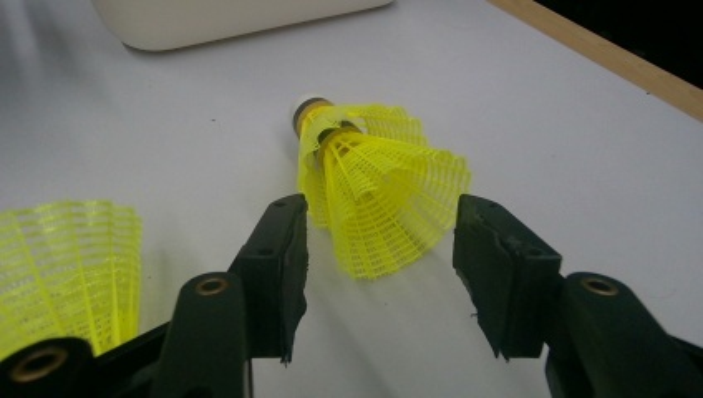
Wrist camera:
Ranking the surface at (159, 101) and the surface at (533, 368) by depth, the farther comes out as the surface at (159, 101).
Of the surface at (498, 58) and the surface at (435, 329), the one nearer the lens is the surface at (435, 329).
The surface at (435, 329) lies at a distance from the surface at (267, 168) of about twelve centimetres.
